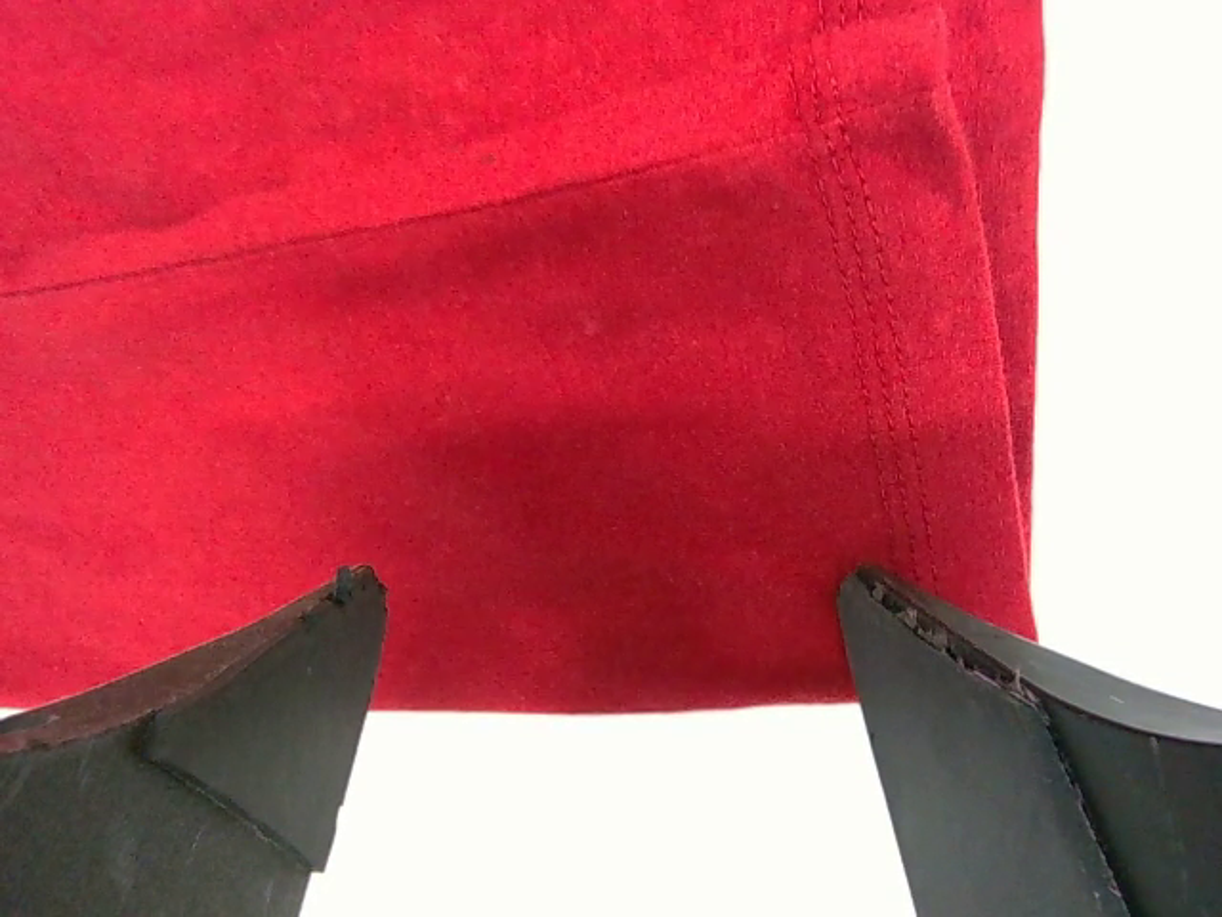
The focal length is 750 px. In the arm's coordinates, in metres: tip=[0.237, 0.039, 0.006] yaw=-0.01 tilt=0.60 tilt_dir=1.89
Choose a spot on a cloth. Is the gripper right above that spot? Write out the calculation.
Cloth: at (608, 319)
Going straight down, the gripper lands at: (623, 556)
Offset right in the picture ≈ -0.002 m
Offset up in the picture ≈ 0.050 m
Picture right, in the arm's axes = (cos(yaw), sin(yaw)) = (cos(-0.01), sin(-0.01)) = (1.000, -0.010)
Picture up, in the arm's axes = (-sin(yaw), cos(yaw)) = (0.010, 1.000)
Move = offset right × picture right + offset up × picture up = -0.002 × (1.000, -0.010) + 0.050 × (0.010, 1.000) = (-0.002, 0.050) m
Target = tip + move = (0.237, 0.039) + (-0.002, 0.050) = (0.235, 0.089) m
Length of the move = √((-0.002)² + 0.050²) = 0.050 m
Lined up (within 0.02 m)? 0.050 ≥ 0.02, so no
